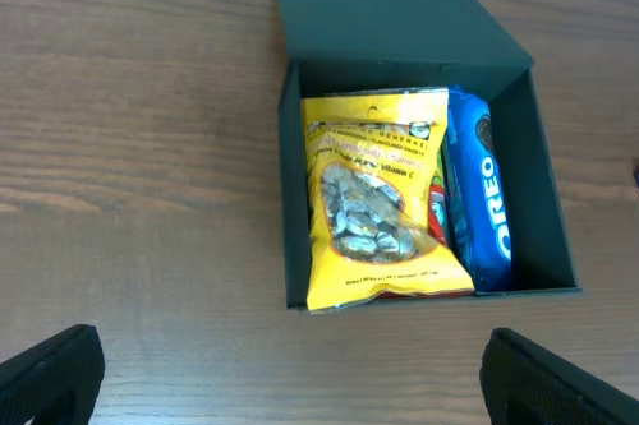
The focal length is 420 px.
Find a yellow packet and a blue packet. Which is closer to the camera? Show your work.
Yellow packet: pixel (372, 133), depth ≈ 29.5 cm
Blue packet: pixel (481, 234), depth ≈ 33.1 cm
Comparison: 29.5 < 33.1
Answer: yellow packet
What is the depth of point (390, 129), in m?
0.298
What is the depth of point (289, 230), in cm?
32.0
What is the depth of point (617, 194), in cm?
40.6
